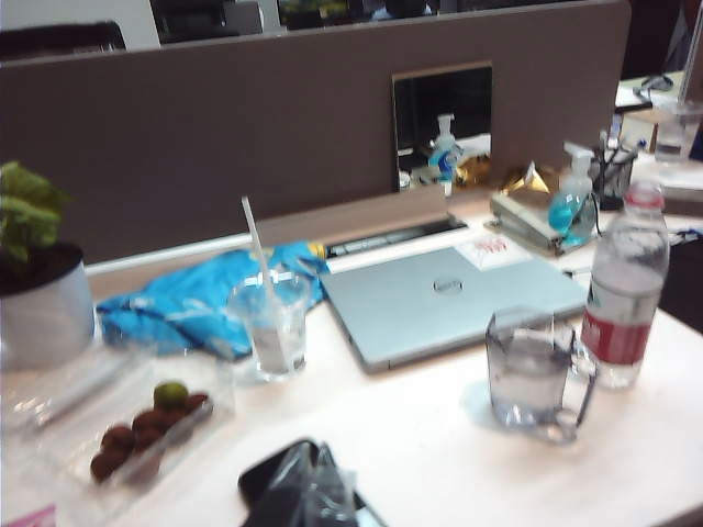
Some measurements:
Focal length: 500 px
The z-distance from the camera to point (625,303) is 48.5 cm.
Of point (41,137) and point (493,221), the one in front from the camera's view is point (41,137).
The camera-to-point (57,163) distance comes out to 76.5 cm.
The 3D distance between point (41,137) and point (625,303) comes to 80.5 cm.
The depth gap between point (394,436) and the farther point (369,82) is 35.9 cm.
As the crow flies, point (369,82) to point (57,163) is 51.3 cm.
